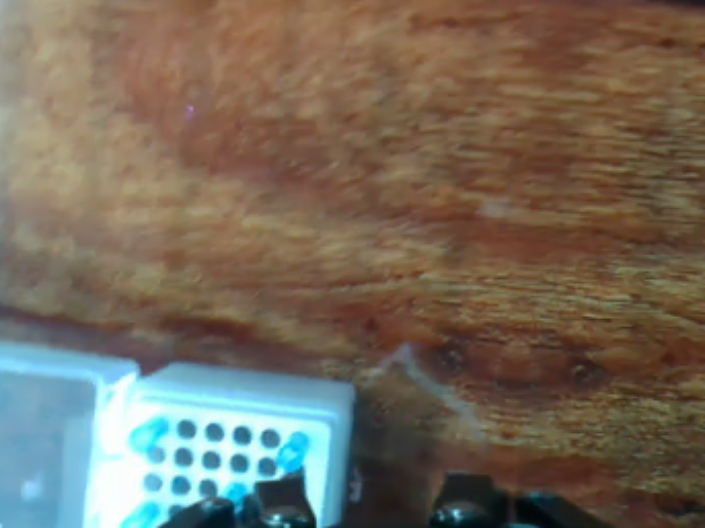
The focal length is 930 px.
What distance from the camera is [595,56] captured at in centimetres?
38.0

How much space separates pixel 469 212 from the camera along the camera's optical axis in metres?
0.391

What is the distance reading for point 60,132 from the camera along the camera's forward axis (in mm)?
406

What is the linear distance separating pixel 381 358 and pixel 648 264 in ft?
0.394

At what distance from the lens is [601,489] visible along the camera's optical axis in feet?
1.299

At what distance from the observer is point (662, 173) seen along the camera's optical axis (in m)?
0.383

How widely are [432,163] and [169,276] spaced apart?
124 millimetres

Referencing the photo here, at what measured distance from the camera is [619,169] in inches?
15.11

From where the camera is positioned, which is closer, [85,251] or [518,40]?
[518,40]

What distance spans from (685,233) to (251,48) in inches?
7.83

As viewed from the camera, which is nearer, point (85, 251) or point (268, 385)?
point (268, 385)

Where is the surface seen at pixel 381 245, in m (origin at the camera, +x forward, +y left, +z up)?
(0.396, -0.012, 0.008)

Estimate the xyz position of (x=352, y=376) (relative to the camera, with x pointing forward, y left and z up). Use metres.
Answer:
(0.402, 0.000, -0.049)

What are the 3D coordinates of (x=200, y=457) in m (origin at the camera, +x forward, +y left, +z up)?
(0.352, 0.057, -0.072)

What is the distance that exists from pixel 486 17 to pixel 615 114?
68 mm

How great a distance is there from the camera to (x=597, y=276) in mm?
389

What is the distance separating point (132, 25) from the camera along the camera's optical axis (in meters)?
0.398

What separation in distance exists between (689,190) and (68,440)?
0.287 metres

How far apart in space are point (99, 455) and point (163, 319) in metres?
0.066

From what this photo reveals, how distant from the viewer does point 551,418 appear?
0.395 metres

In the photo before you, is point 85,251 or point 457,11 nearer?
point 457,11
